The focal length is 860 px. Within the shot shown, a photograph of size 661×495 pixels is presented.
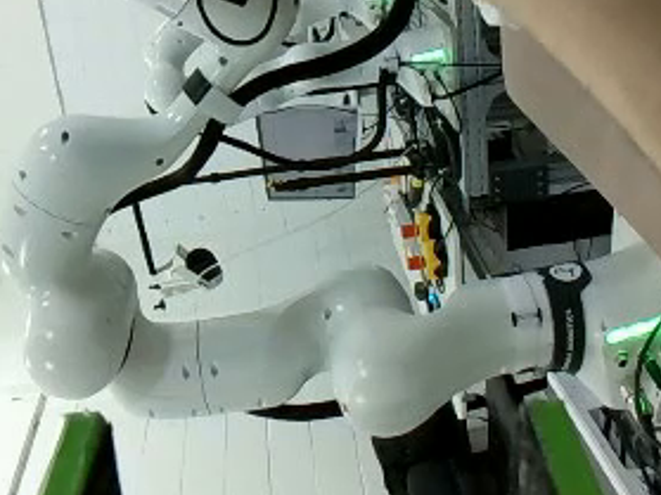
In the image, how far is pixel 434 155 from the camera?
215.8cm

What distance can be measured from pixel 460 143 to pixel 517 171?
20.5 cm

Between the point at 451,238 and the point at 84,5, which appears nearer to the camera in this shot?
the point at 451,238

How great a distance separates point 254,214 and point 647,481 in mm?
3085

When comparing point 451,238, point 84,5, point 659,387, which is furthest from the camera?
point 84,5

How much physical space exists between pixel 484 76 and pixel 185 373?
4.039ft

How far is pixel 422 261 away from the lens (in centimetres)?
220.7

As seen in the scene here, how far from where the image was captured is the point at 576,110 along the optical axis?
784 mm

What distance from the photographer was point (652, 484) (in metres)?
0.953

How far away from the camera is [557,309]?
2.981ft

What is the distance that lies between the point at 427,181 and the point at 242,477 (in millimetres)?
1353

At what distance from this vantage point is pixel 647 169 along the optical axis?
25.47 inches

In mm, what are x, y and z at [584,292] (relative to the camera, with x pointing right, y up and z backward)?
(278, -51, -913)

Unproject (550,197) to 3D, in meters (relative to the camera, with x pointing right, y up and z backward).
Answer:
(0.621, 0.136, -2.359)

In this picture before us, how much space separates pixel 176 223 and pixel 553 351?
3.174 m

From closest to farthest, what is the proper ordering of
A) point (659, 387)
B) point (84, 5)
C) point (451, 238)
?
1. point (659, 387)
2. point (451, 238)
3. point (84, 5)

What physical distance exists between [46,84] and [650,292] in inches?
148.04

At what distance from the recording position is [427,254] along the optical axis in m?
2.158

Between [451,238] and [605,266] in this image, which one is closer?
[605,266]

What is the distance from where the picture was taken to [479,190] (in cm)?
204.4

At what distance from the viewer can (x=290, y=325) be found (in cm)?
93.7

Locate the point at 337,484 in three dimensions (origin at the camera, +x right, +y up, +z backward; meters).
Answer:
(0.030, -0.841, -2.966)
